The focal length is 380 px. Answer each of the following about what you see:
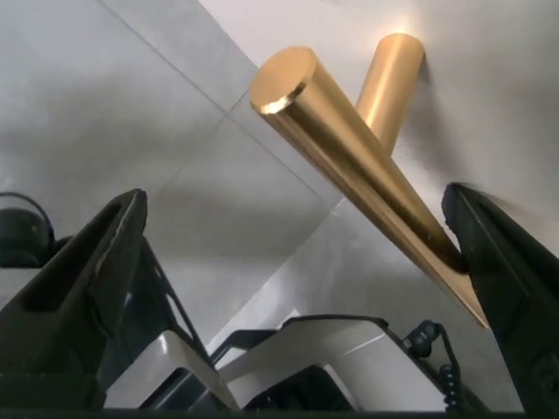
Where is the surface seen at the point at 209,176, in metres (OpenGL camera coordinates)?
(-0.128, 0.060, -0.683)

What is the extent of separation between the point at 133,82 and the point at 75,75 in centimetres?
7.5

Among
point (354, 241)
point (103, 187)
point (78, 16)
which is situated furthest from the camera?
point (354, 241)

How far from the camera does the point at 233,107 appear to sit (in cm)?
61.9

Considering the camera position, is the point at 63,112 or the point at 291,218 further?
the point at 291,218

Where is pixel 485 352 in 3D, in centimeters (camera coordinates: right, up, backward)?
(33.2, -23.1, -62.8)

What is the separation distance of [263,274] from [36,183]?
0.509m

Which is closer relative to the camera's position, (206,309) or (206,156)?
(206,156)

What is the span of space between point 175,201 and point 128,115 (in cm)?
18.5

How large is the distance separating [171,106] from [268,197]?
0.884ft

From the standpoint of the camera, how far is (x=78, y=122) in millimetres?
545

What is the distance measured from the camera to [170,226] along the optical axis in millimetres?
720

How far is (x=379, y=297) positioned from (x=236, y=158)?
1.304 ft

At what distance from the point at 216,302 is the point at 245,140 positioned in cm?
42.7

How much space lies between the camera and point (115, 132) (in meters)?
0.573

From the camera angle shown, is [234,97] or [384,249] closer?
[234,97]

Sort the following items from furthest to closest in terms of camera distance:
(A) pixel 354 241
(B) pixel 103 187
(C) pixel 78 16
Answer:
1. (A) pixel 354 241
2. (B) pixel 103 187
3. (C) pixel 78 16

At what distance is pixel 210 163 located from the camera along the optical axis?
0.668 m

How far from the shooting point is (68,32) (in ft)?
1.550

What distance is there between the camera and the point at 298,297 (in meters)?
0.900

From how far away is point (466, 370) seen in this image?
63.4 centimetres

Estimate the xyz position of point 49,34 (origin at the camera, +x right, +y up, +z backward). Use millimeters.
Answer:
(-291, 222, -468)

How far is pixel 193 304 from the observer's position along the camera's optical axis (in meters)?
0.881
